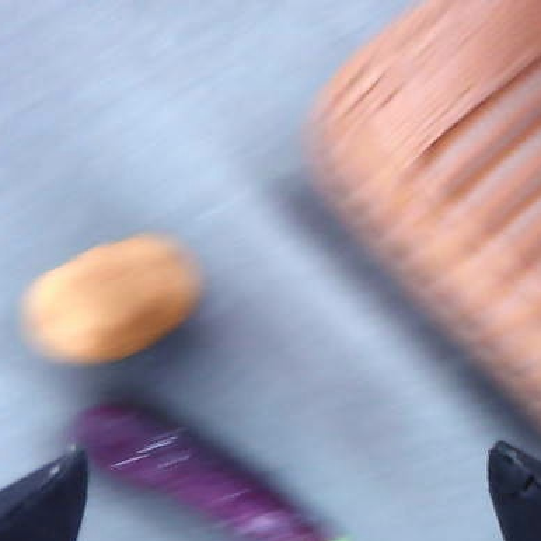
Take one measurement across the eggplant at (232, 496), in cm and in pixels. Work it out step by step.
True size: about 3.0 cm
Opposite edges: (217, 524), (247, 470)
Size in pixels = sqrt((247 - 217)^2 + (524 - 470)^2) = 62 px
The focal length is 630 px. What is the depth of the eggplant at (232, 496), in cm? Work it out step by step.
Depth = focal length * true size / size in pixels = 630 * 3.0 / 62 = 30.5 cm
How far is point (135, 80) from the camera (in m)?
0.468
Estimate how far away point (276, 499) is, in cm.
31.9
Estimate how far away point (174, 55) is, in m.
0.474
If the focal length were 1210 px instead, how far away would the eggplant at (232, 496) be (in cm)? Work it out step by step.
Depth = focal length * true size / size in pixels = 1210 * 3.0 / 62 = 58.5 cm
